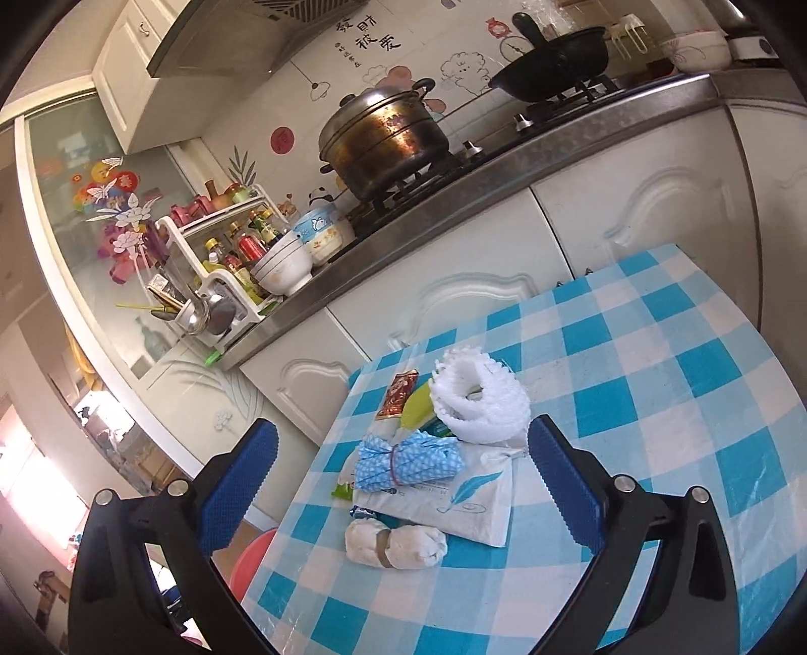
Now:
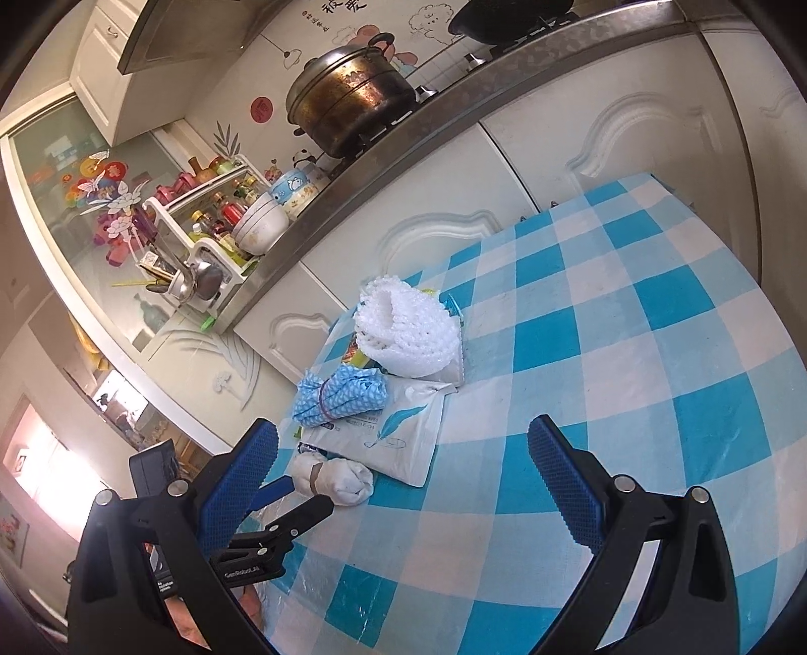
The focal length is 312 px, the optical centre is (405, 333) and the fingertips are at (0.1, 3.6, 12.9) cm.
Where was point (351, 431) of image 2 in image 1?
[419, 496]
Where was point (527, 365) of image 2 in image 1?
[591, 430]
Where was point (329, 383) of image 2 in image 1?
[401, 450]
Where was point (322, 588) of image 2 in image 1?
[395, 650]
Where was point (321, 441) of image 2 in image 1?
[384, 506]
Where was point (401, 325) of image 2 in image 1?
[490, 398]
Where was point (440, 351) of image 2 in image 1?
[518, 421]
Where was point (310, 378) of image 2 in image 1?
[375, 442]
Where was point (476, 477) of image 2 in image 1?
[558, 533]
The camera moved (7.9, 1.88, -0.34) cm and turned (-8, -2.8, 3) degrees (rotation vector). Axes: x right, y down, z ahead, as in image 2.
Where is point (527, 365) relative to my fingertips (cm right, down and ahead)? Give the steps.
Same point in image 1: (591, 430)
Lens distortion: too large to triangulate
Depth ~ 22.6 cm
Right of the camera ~ 9.3 cm
Down from the camera ~ 2.4 cm
From the fingertips = (right, down, depth) - fingertips = (9.3, 2.4, 22.6) - (0.1, 3.6, 12.9) = (9.2, -1.2, 9.7) cm
Would the fingertips close on that exact spot? no
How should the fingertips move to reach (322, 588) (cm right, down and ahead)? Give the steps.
Same point in image 1: (395, 650)
Lens distortion: too large to triangulate
Depth ~ 17.9 cm
Right of the camera ~ -6.6 cm
Down from the camera ~ 20.4 cm
From the fingertips = (right, down, depth) - fingertips = (-6.6, 20.4, 17.9) - (0.1, 3.6, 12.9) = (-6.7, 16.8, 5.0) cm
Would the fingertips close on that exact spot? no
